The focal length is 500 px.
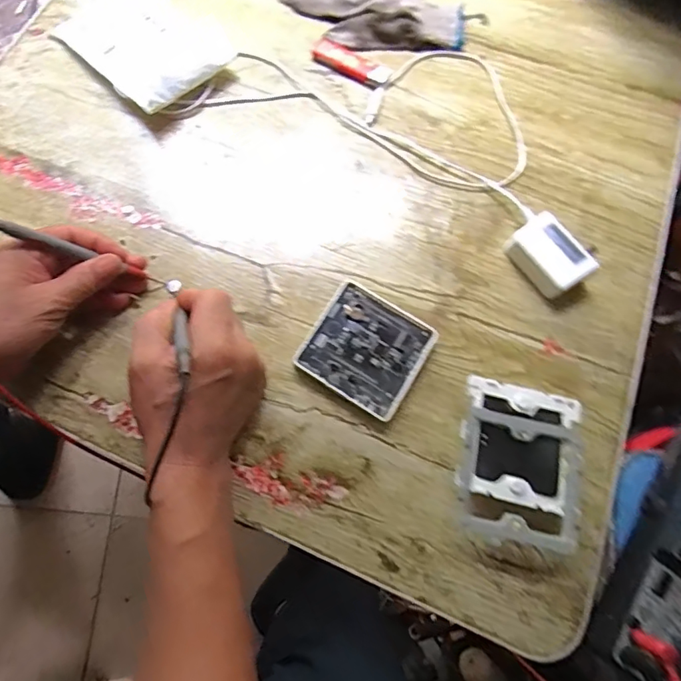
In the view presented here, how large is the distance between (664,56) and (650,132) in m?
0.11

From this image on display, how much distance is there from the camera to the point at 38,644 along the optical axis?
74.1 cm

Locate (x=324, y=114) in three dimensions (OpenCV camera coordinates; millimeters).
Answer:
(-18, -227, 479)

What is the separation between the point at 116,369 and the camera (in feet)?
1.28

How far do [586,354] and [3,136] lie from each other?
22.40 inches

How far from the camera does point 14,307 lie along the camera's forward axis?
12.46 inches

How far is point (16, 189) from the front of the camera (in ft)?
1.38

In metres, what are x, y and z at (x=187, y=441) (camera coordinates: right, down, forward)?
(-0.100, 0.063, 0.318)

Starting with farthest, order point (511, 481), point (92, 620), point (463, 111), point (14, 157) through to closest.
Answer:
point (92, 620)
point (463, 111)
point (14, 157)
point (511, 481)

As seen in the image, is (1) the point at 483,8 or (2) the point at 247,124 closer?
(2) the point at 247,124

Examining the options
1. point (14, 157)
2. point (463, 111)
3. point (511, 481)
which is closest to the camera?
point (511, 481)

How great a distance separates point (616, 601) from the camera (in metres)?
0.38

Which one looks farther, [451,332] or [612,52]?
[612,52]

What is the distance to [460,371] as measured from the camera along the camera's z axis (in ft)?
1.38

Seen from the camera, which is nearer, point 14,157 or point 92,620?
point 14,157

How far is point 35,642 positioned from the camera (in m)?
0.74

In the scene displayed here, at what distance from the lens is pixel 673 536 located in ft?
1.23

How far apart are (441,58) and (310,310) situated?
0.31m

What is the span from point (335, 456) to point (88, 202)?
31.4cm

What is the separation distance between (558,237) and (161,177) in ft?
1.17

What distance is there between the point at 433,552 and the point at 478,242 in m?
0.26

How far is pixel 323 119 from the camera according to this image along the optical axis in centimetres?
47.6

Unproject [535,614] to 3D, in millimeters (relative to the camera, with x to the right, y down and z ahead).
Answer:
(133, 189, 384)
